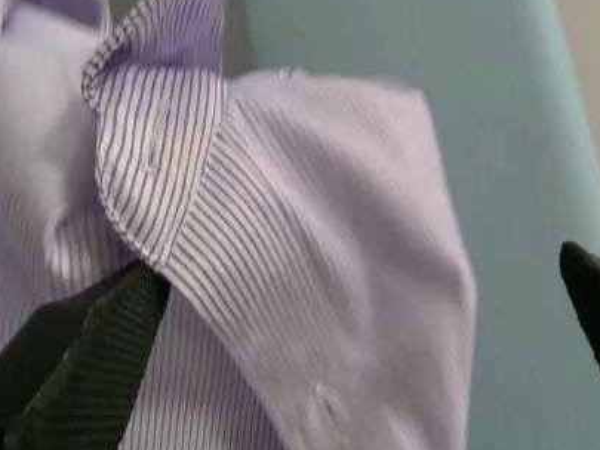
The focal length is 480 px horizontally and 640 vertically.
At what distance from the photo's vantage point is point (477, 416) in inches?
19.62

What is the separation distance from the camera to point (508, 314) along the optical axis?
19.83 inches

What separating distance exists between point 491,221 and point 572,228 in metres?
0.084

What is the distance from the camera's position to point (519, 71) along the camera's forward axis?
0.535 meters

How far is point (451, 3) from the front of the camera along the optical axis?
0.567m

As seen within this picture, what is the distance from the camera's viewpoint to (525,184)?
1.697ft

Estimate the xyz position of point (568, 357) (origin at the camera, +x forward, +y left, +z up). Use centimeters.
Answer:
(48.1, -28.1, -10.4)

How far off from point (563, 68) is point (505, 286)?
0.201 metres

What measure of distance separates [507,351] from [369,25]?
0.327 meters

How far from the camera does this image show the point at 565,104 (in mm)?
525

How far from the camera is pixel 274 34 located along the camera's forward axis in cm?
62.4

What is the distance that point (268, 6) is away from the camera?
2.070ft

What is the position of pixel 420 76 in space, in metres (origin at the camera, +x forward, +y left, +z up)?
(0.566, -0.142, 0.130)

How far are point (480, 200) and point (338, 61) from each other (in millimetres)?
211

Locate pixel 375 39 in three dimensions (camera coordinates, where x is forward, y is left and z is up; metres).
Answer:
(0.587, -0.092, 0.167)

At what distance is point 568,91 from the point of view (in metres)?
0.532

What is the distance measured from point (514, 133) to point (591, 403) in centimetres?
22.9

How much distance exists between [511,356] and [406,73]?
269 millimetres
